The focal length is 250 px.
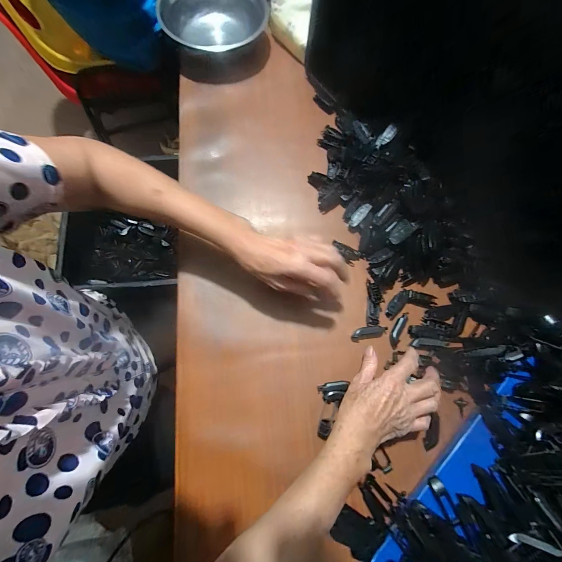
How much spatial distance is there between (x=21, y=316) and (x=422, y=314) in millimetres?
499

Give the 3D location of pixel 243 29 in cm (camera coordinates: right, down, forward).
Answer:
(-7.9, -52.6, 52.9)

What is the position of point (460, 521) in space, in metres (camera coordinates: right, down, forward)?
(0.226, 0.304, 0.320)

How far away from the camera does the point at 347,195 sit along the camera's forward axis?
43.8 centimetres

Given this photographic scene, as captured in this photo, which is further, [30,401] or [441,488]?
[441,488]

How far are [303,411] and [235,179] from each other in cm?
40.4

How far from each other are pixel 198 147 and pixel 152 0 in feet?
1.513

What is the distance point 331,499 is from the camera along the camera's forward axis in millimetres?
254

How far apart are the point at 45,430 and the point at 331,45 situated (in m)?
0.665

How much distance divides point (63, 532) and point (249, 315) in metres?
0.276

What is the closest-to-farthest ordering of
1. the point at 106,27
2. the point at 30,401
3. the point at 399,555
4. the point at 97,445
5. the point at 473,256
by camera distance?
the point at 30,401 < the point at 97,445 < the point at 399,555 < the point at 473,256 < the point at 106,27

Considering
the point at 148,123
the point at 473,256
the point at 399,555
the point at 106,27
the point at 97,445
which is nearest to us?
the point at 97,445

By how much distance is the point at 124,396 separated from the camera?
351mm

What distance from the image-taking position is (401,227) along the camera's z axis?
0.402m

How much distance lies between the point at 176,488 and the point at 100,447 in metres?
0.134

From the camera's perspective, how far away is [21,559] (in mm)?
175

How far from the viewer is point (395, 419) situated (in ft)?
0.992

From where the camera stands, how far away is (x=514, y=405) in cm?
35.3

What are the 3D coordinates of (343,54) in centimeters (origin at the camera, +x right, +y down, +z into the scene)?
(10.9, -39.4, 44.1)

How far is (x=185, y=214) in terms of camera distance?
311 millimetres

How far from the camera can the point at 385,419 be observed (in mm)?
298

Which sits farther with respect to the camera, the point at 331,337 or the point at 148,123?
the point at 148,123
